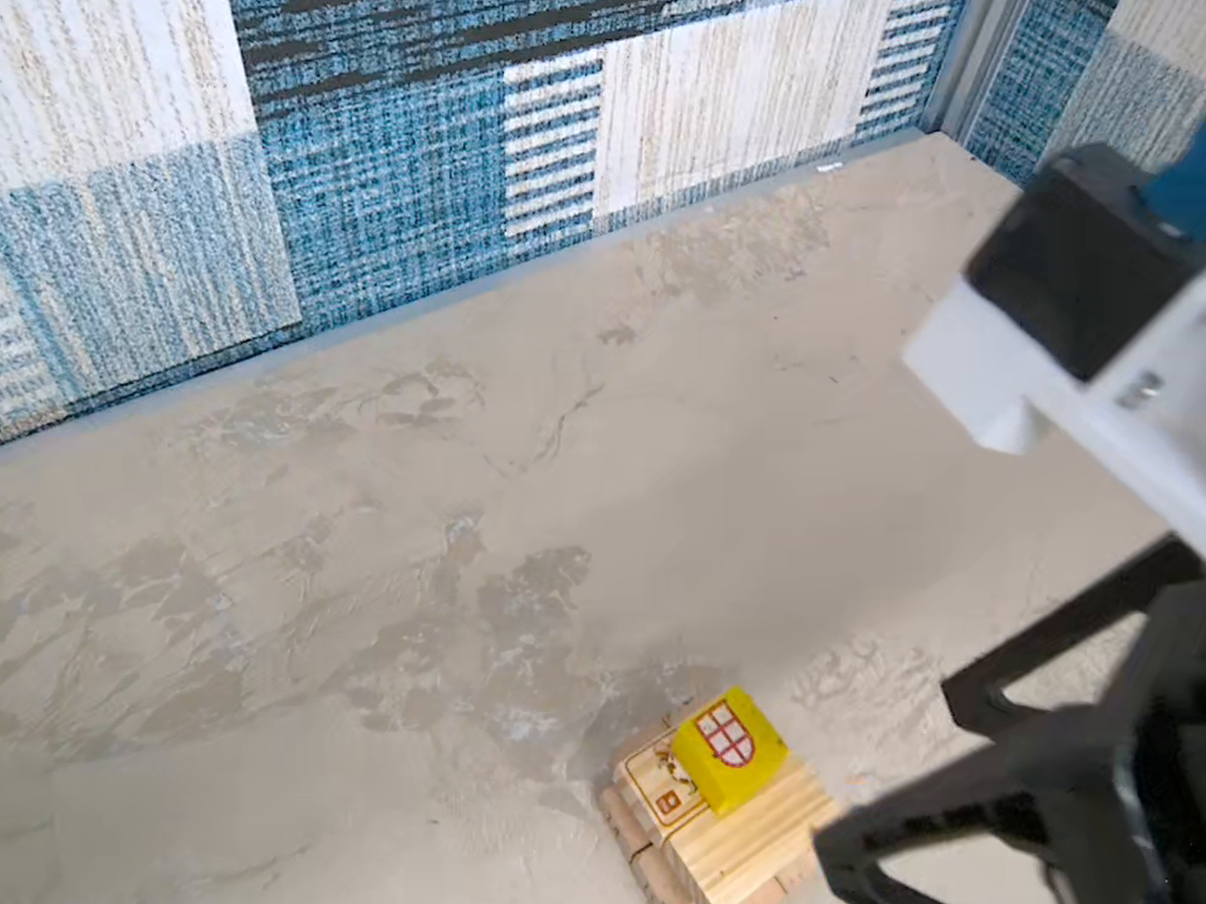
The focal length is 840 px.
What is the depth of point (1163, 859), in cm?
13.3
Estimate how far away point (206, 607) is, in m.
0.379
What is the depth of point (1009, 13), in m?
0.657
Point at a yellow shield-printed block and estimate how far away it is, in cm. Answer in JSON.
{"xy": [733, 751], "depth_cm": 29.4}
